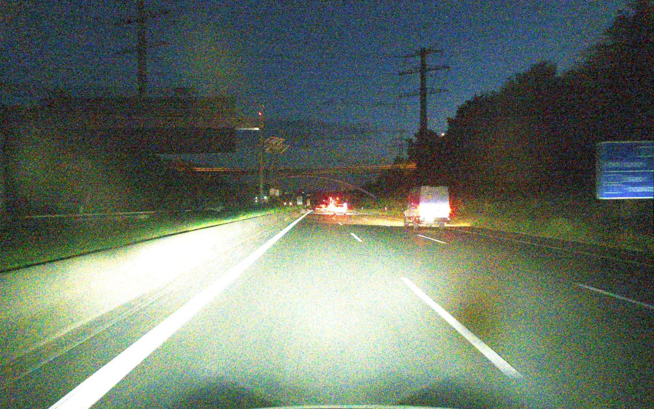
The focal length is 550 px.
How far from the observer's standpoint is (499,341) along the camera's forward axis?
6188 mm

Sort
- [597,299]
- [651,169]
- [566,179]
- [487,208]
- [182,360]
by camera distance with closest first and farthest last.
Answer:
1. [182,360]
2. [597,299]
3. [651,169]
4. [566,179]
5. [487,208]

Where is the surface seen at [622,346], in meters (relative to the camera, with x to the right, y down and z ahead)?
(3.23, 1.54, 6.12)

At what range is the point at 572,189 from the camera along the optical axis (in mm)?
37208

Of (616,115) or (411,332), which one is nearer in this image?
(411,332)

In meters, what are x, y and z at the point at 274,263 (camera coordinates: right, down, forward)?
(-1.44, 1.50, 13.77)

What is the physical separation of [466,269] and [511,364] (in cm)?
798

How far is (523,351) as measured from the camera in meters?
5.79

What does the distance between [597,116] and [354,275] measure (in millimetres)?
39173

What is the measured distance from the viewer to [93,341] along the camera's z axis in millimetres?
6017

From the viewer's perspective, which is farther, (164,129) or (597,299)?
(164,129)

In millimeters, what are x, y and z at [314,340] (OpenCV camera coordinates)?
(-193, 1477, 6130)

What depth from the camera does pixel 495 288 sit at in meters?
10.1

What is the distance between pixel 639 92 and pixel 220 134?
3100 centimetres

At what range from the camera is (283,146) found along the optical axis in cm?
5634

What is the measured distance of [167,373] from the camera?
4.92m

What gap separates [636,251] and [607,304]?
12304 mm

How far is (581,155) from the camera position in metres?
42.0

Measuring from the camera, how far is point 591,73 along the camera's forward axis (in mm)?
48426

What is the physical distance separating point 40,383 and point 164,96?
4100cm

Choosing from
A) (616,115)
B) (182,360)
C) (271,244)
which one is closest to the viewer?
(182,360)

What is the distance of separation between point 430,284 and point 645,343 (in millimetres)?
4698
